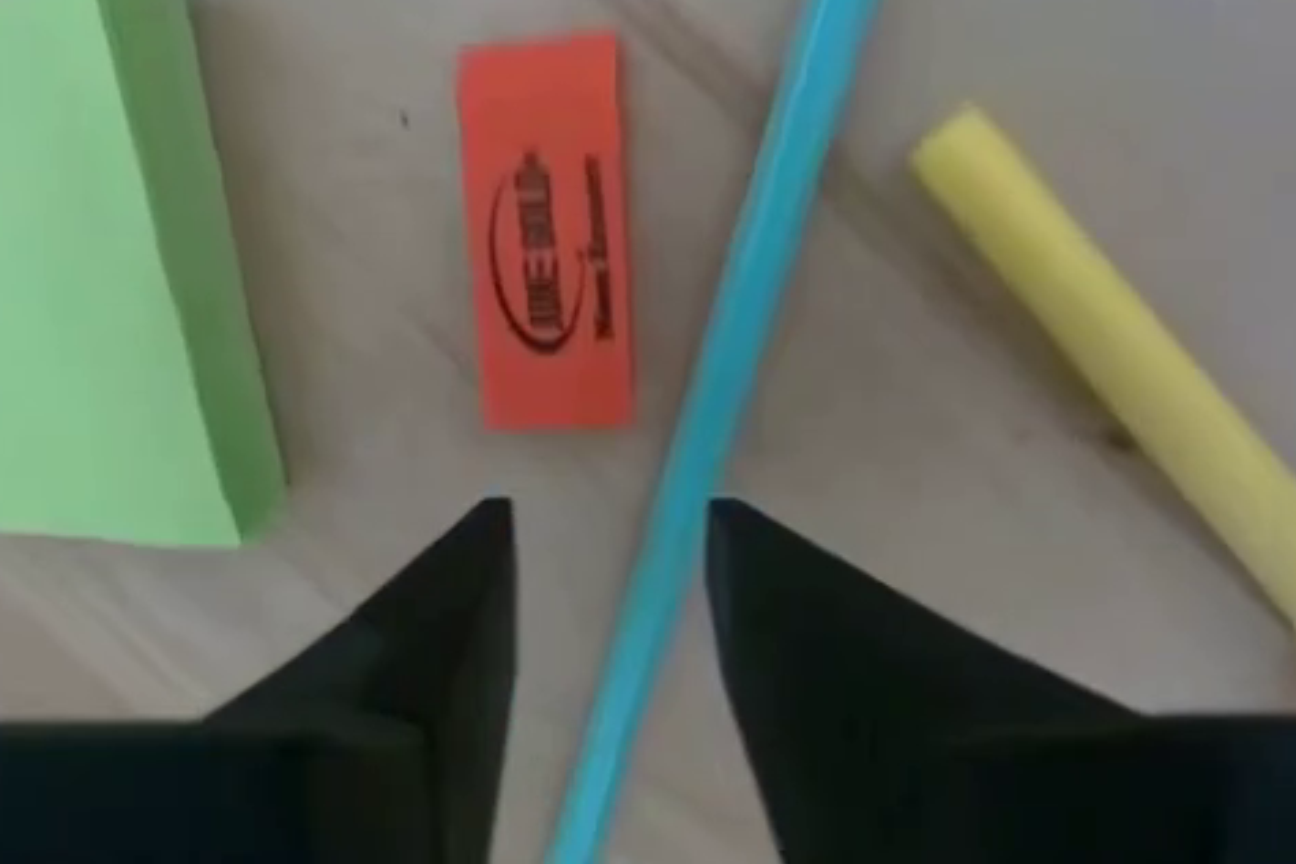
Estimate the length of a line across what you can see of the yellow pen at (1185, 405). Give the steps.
Real span ≈ 1.1 cm
Opposite edges: (1137, 445), (1213, 382)
Apparent span = √((1213 - 1137)² + (445 - 382)²) = 99 px
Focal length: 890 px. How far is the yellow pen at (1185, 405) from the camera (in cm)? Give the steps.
Depth = focal length × real span / apparent span = 890 × 1.1 / 99 = 9.9 cm
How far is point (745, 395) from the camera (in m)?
0.12
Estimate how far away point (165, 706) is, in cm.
15.3
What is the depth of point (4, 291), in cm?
12.1
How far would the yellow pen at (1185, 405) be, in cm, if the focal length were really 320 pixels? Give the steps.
Depth = focal length × real span / apparent span = 320 × 1.1 / 99 = 3.6 cm
